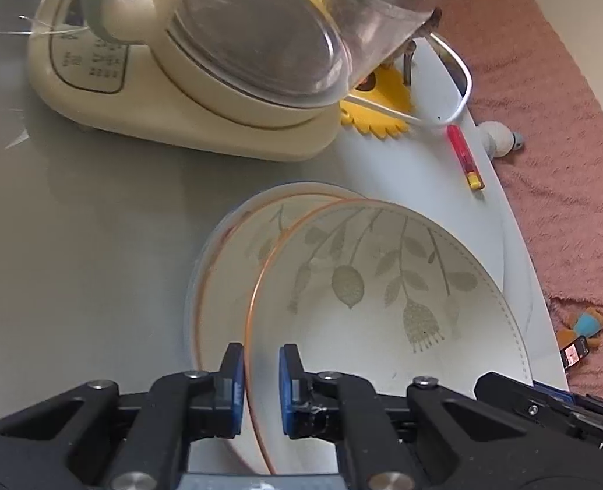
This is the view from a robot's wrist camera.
### Tell me which of the point at (520, 132) and the point at (388, 310) sits nearer to the lens.
The point at (388, 310)

### Which of the two, the point at (522, 177) or the point at (76, 34), is further from the camera?
The point at (522, 177)

### Determine the distance from the point at (110, 32) to the point at (388, 310).
21.6 cm

### Checking: how far is the point at (253, 128) from the point at (208, 69)?
5.3 cm

### By what amount is the point at (253, 128) deeper than the point at (110, 32)?
7.0 cm

### Please report the distance between the lens and the point at (208, 69).
24.1 cm

### Any idea how far the point at (520, 132) is from the point at (76, 34)?
148.2 cm

